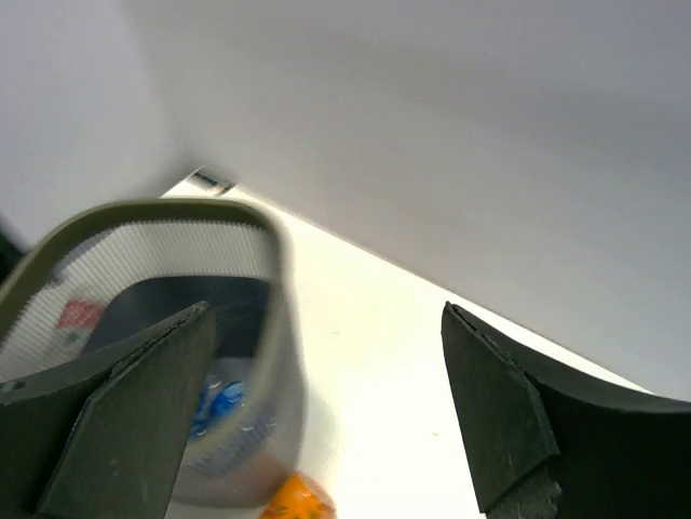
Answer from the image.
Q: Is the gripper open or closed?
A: Open
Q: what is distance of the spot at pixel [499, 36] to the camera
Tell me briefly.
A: About 0.400 meters.
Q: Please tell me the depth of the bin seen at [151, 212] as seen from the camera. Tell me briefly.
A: It's roughly 0.432 meters from the lens.
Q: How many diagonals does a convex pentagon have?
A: Five
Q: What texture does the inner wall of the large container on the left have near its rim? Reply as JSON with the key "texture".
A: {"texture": "fine mesh or ribbed grid"}
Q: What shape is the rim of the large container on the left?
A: Rounded, with curved corners
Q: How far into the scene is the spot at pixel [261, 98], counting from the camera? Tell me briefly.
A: Somewhere near 0.669 meters.
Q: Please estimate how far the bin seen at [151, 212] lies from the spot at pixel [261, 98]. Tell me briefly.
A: Estimated: 0.323 meters.
